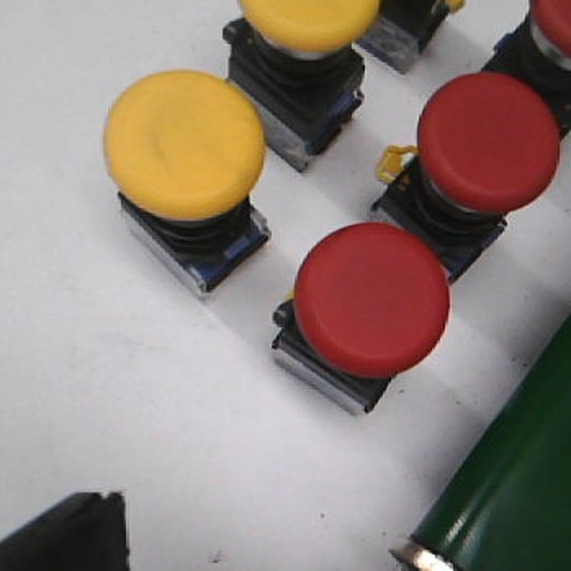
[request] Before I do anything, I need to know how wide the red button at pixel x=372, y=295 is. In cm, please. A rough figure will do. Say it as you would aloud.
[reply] Four centimetres.
